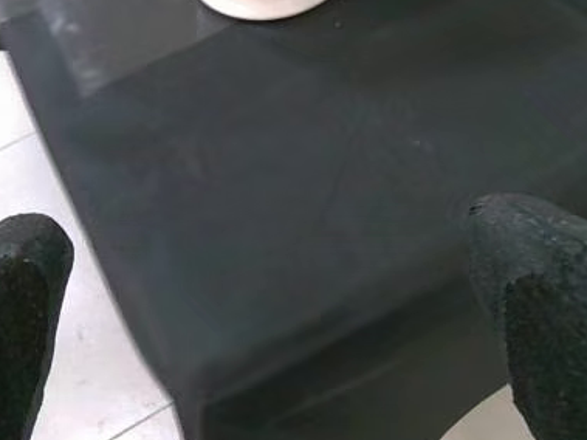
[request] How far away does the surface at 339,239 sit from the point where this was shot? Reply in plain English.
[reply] From the viewpoint of this photo, the surface at 339,239 is 187mm away.
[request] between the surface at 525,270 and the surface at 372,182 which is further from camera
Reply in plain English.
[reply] Of the surface at 525,270 and the surface at 372,182, the one with the larger depth is the surface at 372,182.
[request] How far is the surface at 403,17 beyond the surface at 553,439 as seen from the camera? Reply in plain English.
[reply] The distance from the camera to the surface at 403,17 minus the distance to the surface at 553,439 comes out to 144mm.
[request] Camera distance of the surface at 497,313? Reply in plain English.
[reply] The surface at 497,313 has a depth from the camera of 93mm.
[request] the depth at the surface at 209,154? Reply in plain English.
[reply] The camera is separated from the surface at 209,154 by 201mm.
